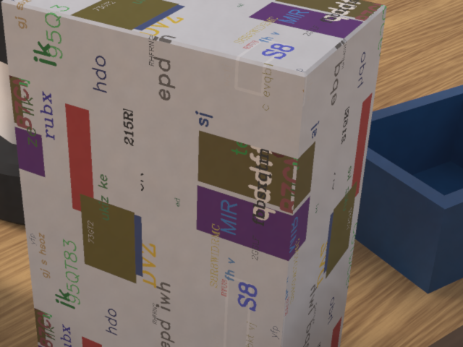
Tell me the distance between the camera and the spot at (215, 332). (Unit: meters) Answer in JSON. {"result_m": 0.276}
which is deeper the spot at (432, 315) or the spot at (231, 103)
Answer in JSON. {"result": "spot at (432, 315)"}
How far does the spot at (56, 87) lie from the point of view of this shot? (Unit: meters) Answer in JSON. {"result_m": 0.261}
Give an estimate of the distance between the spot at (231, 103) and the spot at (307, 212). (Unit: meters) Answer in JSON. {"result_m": 0.042}
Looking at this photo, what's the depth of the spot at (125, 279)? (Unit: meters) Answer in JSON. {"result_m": 0.286}
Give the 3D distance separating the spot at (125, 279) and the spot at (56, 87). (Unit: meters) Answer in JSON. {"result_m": 0.070}
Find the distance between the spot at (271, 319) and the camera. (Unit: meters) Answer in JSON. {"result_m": 0.261}
